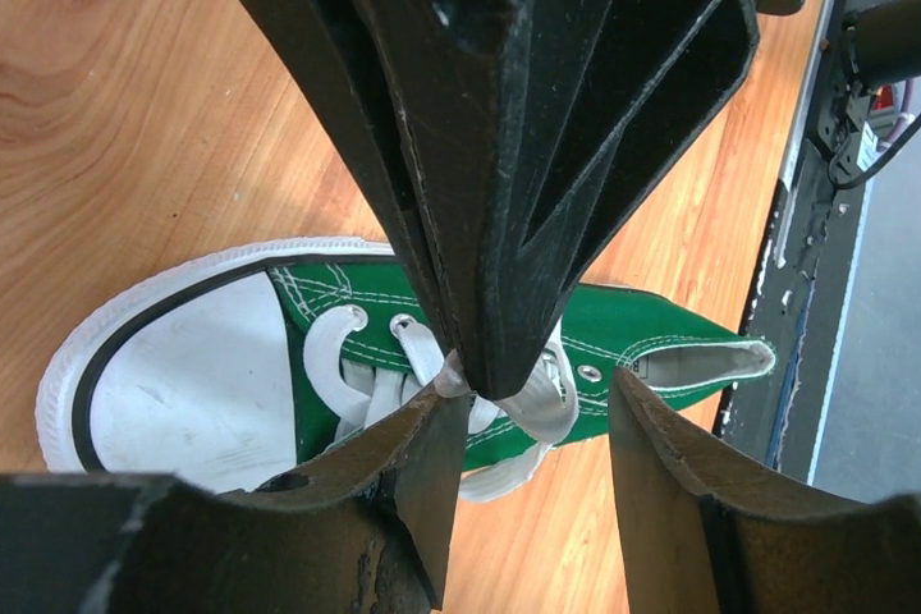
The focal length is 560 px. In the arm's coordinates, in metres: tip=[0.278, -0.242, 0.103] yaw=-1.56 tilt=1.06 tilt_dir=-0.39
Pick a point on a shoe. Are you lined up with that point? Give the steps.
Shoe: at (233, 367)
Going straight down, the gripper lands at: (404, 360)
Gap right in the image: about -0.067 m
Gap up in the image: about 0.001 m
Image right, in the arm's axes = (cos(yaw), sin(yaw)) = (cos(-1.56), sin(-1.56)) = (0.011, -1.000)
Image up, in the arm's axes = (-sin(yaw), cos(yaw)) = (1.000, 0.011)
Move = gap right * image right + gap up * image up = -0.067 * (0.011, -1.000) + 0.001 * (1.000, 0.011) = (0.000, 0.067) m
Target = tip + move = (0.278, -0.242) + (0.000, 0.067) = (0.278, -0.175) m
Length of the move = sqrt(0.000^2 + 0.067^2) = 0.067 m
Lined up (within 0.02 m)? 0.067 >= 0.02, so no
